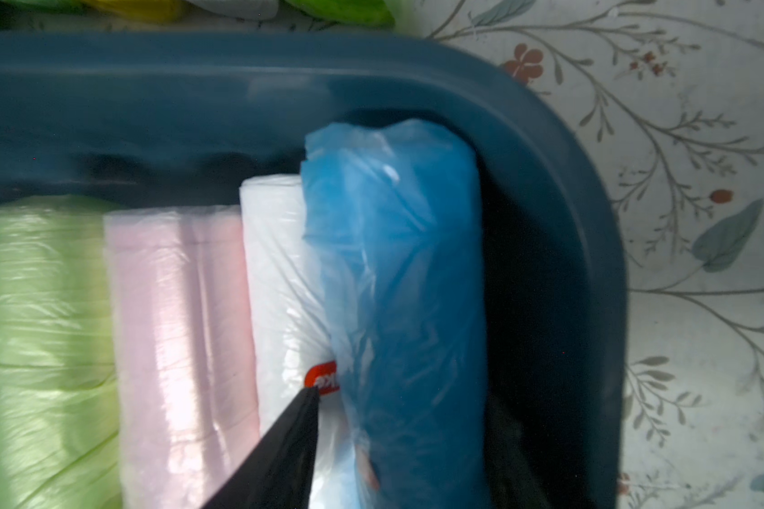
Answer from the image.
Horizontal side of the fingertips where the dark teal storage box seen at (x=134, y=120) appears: left
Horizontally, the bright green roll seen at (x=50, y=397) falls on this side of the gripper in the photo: left
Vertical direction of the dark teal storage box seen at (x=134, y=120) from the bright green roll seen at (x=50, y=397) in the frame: up
